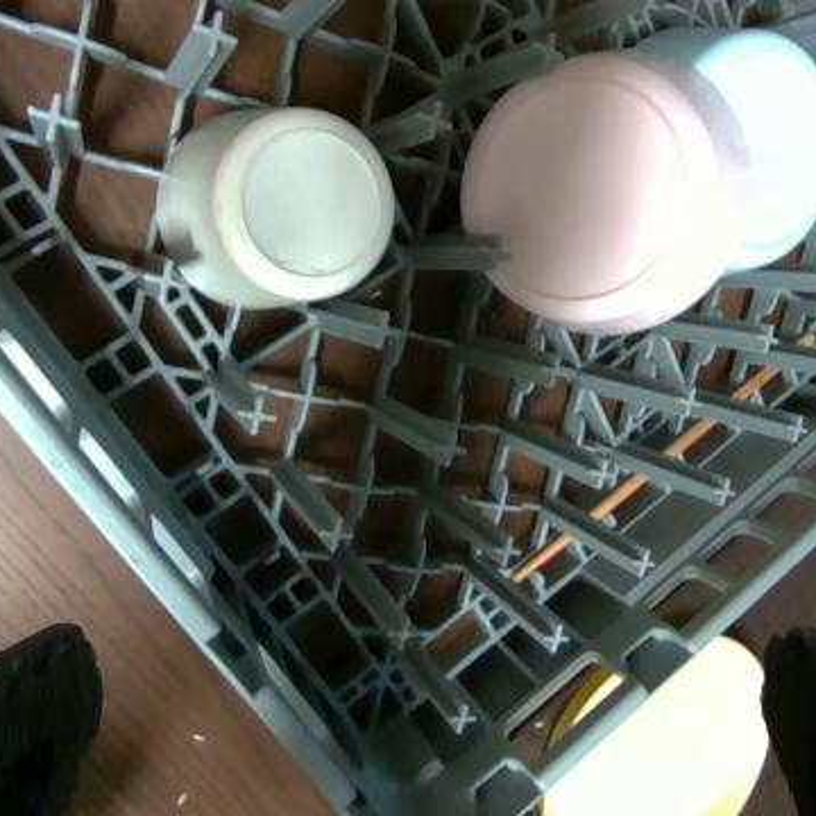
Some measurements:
- What's the remaining forward stroke to the dish rack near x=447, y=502? (in inches)
- 9.3 inches
- left or right of the gripper, the dish rack?
- right
